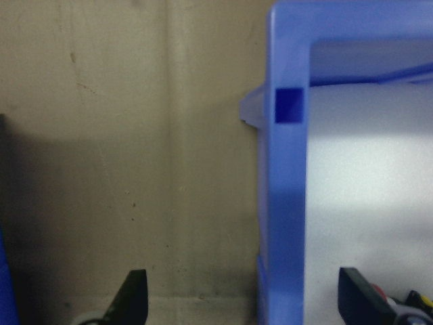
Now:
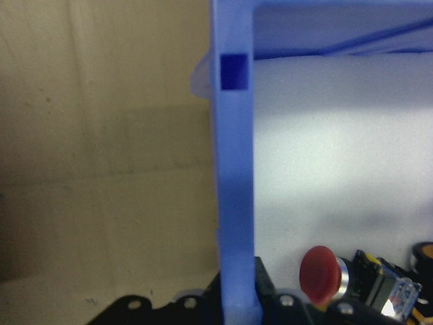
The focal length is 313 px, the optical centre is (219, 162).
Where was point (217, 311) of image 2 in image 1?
on the gripper
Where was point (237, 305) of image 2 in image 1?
moved
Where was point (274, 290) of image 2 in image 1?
on the gripper
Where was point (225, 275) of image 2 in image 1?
moved
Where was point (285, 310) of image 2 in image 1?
on the gripper
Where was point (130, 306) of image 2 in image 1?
on the gripper
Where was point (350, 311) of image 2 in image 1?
on the gripper
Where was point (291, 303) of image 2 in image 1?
on the gripper
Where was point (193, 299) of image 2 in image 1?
on the gripper
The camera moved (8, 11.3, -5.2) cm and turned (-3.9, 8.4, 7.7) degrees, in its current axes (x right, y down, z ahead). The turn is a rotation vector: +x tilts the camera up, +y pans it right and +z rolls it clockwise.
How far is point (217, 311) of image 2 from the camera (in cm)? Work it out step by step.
Match in image 1: it moves with the camera, so can't triangulate
Estimated depth: about 10.8 cm
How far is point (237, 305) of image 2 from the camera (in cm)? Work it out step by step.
Match in image 1: it moved, so can't triangulate
Estimated depth: about 11.2 cm
